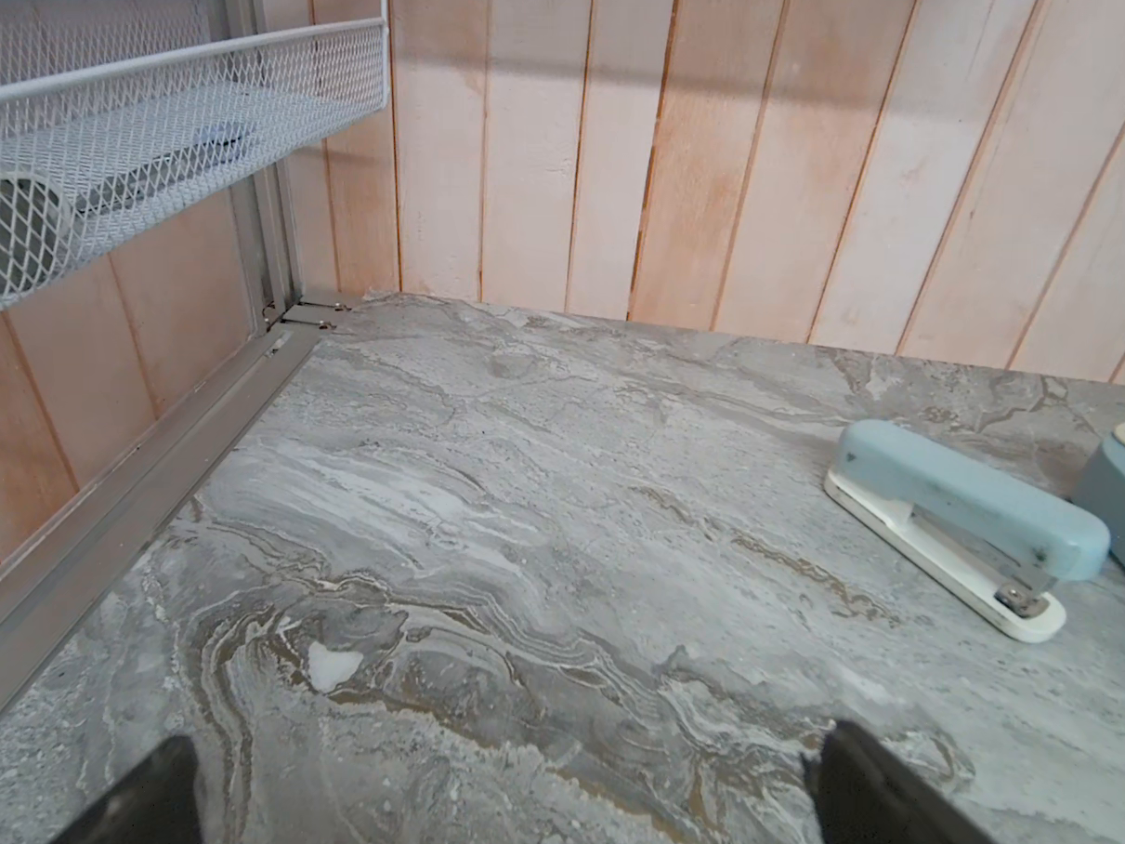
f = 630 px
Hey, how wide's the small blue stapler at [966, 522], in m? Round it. 0.05 m
